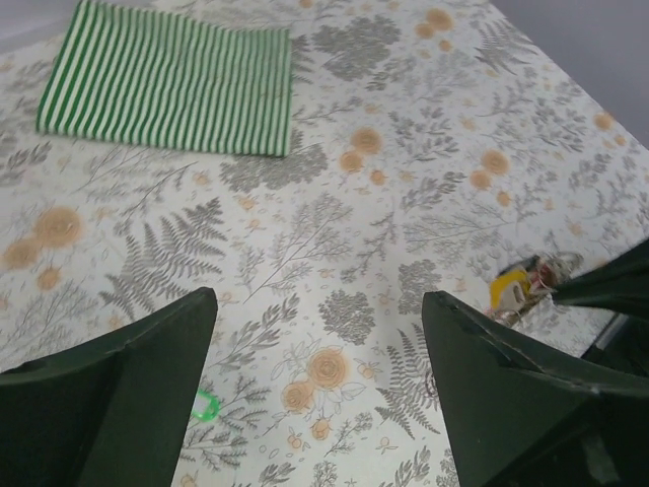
What is the Euclidean distance between the surface at (67, 280) and the surface at (553, 176)?
Answer:
~0.614 metres
Please tell me the depth of the surface at (384, 348) as seen from the camera.
Answer:
~0.421 metres
The surface at (378, 400) and the surface at (553, 176): which is further from the camera?
Answer:
the surface at (553, 176)
Kindly provide the distance between the surface at (228, 148) and the surface at (384, 348).
Answer:
~0.289 metres
Please estimate how far the surface at (65, 274) lies from the surface at (434, 161).
Answer:
~0.447 metres
Let me know the depth of the surface at (67, 280).
Answer:
~0.388 metres
